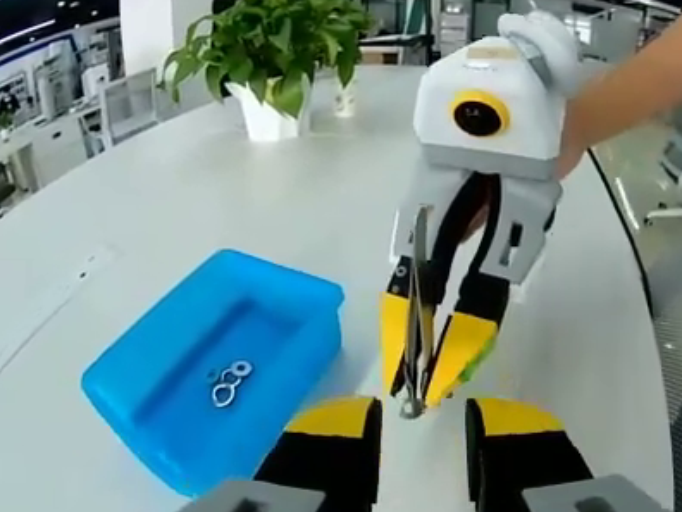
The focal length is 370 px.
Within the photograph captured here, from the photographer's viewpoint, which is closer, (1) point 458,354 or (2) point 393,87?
(1) point 458,354

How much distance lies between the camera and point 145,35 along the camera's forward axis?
2460 mm

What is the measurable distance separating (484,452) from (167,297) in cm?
24.3

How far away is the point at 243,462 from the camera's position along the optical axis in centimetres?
18.0

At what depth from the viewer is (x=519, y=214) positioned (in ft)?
0.553

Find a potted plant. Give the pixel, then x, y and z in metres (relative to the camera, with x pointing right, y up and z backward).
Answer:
(276, 35), at (-0.118, 0.337, -0.490)

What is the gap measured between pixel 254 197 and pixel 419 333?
14.97 inches

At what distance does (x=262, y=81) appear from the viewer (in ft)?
1.787

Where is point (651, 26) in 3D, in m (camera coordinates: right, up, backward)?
(4.645, 3.654, -3.236)

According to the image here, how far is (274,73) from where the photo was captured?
1.835ft

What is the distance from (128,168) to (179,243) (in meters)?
0.442

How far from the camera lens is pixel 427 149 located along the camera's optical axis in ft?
0.619

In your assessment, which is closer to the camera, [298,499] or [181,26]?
[298,499]

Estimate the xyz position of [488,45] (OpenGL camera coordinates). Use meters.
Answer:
(0.067, 0.102, -0.144)

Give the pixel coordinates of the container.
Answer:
(181, 461)

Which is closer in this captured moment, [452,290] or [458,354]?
[458,354]

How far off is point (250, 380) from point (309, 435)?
17.6 centimetres

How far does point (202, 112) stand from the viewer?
3.485ft

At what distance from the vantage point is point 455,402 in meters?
0.216
